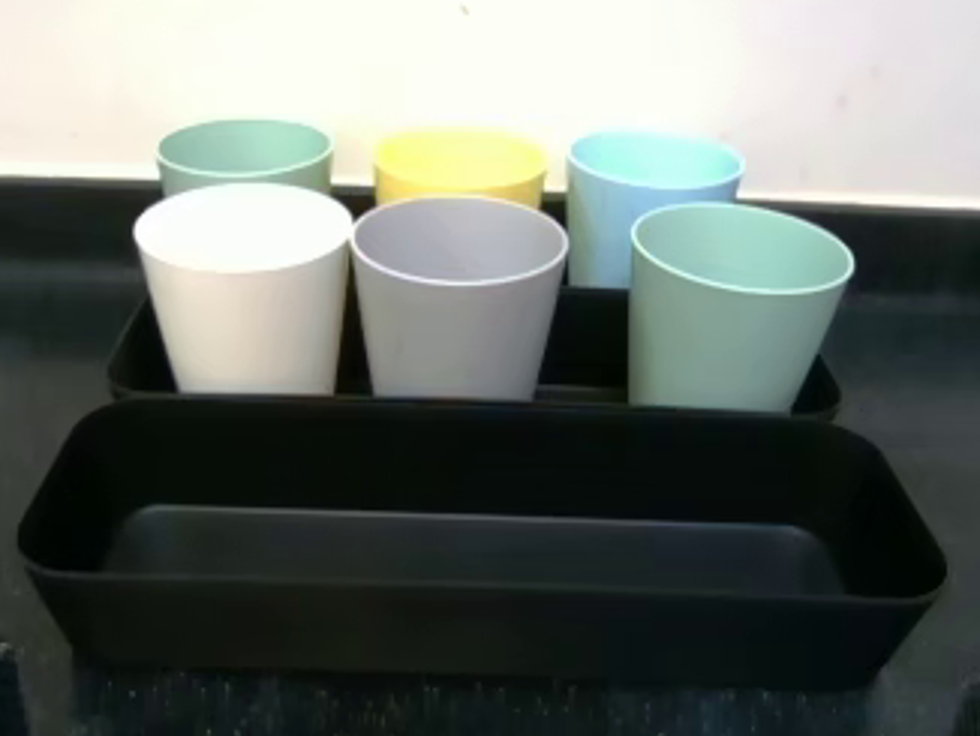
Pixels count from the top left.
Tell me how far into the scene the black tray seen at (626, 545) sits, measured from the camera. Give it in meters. 0.34 meters.
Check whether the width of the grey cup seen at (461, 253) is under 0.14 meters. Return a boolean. True
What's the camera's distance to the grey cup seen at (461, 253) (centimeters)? 37 centimeters.
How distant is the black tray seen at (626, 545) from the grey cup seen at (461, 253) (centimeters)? 12 centimeters.
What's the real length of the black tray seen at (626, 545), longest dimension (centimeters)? 26 centimeters.
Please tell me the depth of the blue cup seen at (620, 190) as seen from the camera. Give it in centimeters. 39 centimeters.
